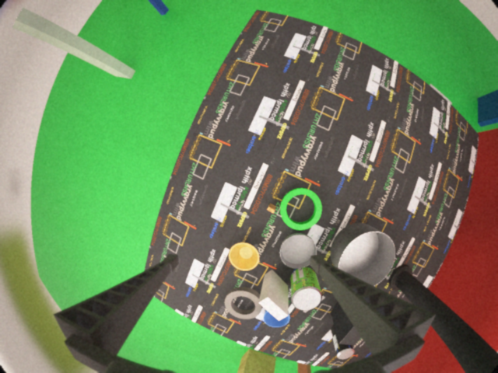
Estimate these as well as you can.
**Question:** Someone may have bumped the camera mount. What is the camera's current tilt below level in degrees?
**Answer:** about 79°

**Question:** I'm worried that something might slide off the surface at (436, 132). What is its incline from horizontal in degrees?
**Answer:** about 0°

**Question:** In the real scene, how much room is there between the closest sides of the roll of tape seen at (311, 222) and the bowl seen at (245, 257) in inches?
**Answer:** about 4 inches

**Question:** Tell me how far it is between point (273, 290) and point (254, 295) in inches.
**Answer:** about 4 inches

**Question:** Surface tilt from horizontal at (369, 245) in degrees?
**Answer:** about 0°

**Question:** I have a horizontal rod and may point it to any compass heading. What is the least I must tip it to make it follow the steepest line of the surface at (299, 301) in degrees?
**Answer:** about 0°

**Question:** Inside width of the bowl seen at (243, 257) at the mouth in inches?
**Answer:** about 3 inches

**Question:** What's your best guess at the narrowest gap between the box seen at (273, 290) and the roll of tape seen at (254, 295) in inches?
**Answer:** about 2 inches

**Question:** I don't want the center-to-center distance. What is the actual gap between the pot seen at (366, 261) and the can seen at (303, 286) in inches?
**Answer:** about 2 inches

